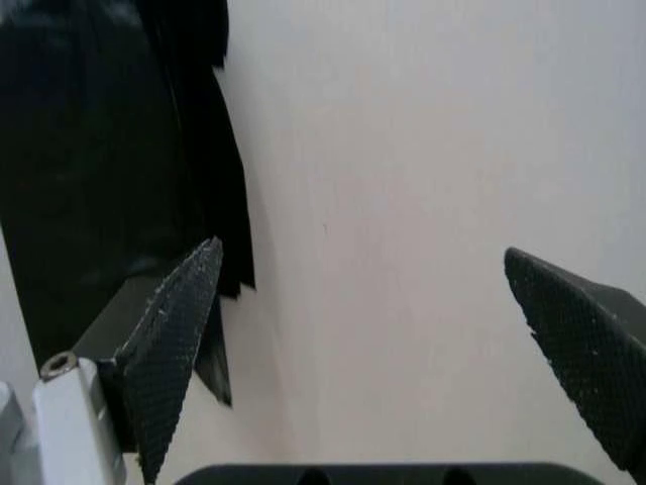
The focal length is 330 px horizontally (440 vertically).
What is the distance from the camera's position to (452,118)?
0.41 m

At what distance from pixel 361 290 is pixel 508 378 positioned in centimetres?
22.9

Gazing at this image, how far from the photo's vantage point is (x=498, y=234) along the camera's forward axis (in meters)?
0.43

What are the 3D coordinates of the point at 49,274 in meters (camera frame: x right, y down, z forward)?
(-0.328, 0.024, 0.394)

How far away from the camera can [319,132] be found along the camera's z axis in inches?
16.47

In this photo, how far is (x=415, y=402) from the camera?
18.63 inches

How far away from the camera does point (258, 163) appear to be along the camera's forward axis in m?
0.43

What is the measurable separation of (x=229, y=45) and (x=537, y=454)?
1.974ft

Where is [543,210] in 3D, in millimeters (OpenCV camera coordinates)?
(288, -36, 419)

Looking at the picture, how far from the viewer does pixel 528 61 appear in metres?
0.39

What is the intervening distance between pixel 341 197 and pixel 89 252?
0.33 metres

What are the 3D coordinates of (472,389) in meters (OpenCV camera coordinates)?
(0.218, 0.151, 0.465)

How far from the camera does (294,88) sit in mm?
410

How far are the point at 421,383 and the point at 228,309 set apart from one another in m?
0.29

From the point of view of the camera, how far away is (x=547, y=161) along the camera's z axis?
0.41 meters

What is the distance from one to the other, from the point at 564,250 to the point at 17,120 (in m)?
0.67

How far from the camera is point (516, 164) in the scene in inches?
16.19

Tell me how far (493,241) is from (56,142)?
1.783ft
